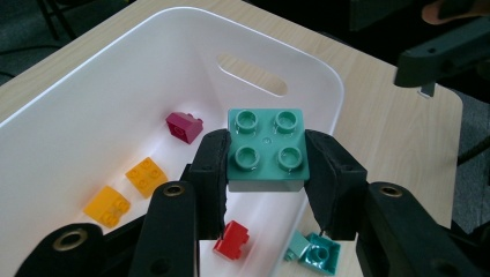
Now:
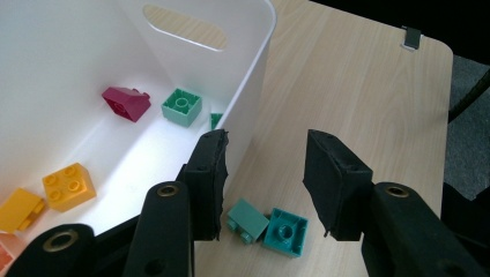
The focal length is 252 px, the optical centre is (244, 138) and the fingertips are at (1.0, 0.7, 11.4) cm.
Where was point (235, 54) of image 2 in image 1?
[292, 101]
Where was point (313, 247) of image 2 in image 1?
[342, 268]
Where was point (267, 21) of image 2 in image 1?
[334, 88]
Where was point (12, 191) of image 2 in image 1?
[101, 186]
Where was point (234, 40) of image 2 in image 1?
[295, 92]
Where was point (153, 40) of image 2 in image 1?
[216, 78]
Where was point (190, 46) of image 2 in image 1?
[251, 88]
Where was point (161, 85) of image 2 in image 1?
[212, 113]
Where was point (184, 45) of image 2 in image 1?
[246, 87]
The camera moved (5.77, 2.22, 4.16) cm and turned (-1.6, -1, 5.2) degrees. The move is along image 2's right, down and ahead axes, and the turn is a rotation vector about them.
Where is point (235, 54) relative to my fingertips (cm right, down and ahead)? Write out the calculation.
Match in image 1: (292, 101)
Lens distortion: small
Without the rotation = (292, 101) rotated by (1.6, 1, -5.2) degrees = (293, 89)
Parallax in x = 293 - 235 = 58 px
Pixels from centre = 293 - 244 = 49 px
Depth = (focal length × move right - pixels from centre × move ahead) / parallax = (252 × 5.77 - 49 × 4.16) / 58 = (1454.04 - 203.84) / 58 = 1250.2 / 58 = 21.6 cm
Right of the camera = (x - centre x) × depth / focal length = (235 - 244) × 21.6 / 252 = -0.8 cm
Down from the camera = (y - centre y) × depth / focal length = (54 - 138) × 21.6 / 252 = -7.2 cm
From the fingertips = (right, down, depth) - fingertips = (-0.8, -7.2, 21.6) - (1.0, 0.7, 11.4) = (-1.8, -7.9, 10.2) cm
Between the fingers? no
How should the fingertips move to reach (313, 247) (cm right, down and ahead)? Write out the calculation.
Match in image 1: (342, 268)
Lens distortion: small
Without the rotation = (342, 268) rotated by (1.6, 1, -5.2) degrees = (357, 251)
Parallax in x = 357 - 313 = 44 px
Pixels from centre = 357 - 244 = 113 px
Depth = (focal length × move right - pixels from centre × move ahead) / parallax = (252 × 5.77 - 113 × 4.16) / 44 = (1454.04 - 470.08) / 44 = 983.96 / 44 = 22.4 cm
Right of the camera = (x - centre x) × depth / focal length = (313 - 244) × 22.4 / 252 = 6.1 cm
Down from the camera = (y - centre y) × depth / focal length = (247 - 138) × 22.4 / 252 = 9.7 cm
From the fingertips = (right, down, depth) - fingertips = (6.1, 9.7, 22.4) - (1.0, 0.7, 11.4) = (5.1, 9.0, 11.0) cm
Between the fingers? no
